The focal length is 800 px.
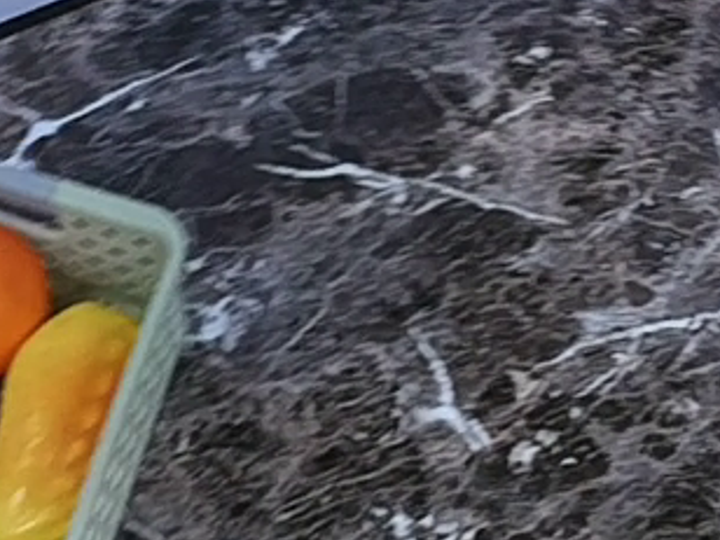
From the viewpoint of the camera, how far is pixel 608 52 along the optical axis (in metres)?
0.49

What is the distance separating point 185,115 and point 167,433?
184 mm

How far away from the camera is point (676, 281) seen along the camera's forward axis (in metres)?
0.42

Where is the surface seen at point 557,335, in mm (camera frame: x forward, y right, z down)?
(399, 100, 34)

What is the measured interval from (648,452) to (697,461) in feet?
0.09

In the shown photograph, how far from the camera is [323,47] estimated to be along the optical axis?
475 mm

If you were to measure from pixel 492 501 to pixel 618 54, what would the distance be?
0.30 m

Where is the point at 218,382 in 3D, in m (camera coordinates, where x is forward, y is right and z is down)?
(0.378, -0.067, 0.054)

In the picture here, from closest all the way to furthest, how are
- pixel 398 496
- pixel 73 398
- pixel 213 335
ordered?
pixel 73 398, pixel 398 496, pixel 213 335

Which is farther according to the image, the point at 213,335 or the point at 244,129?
the point at 244,129

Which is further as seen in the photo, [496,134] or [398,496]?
[496,134]

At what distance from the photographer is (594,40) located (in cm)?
49.2

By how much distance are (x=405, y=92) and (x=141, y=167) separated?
15.9cm

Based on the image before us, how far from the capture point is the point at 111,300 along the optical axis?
0.39 metres

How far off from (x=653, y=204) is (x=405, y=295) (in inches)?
6.16

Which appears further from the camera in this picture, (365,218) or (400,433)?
(365,218)

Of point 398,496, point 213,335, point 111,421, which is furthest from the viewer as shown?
point 213,335

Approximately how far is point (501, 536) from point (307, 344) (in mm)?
130

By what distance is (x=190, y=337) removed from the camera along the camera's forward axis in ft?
1.27

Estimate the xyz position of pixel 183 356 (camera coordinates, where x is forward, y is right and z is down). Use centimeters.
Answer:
(38.3, -8.5, 4.3)

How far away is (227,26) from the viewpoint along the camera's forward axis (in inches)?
18.84

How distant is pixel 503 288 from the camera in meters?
0.41

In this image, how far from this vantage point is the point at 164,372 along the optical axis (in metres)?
0.36
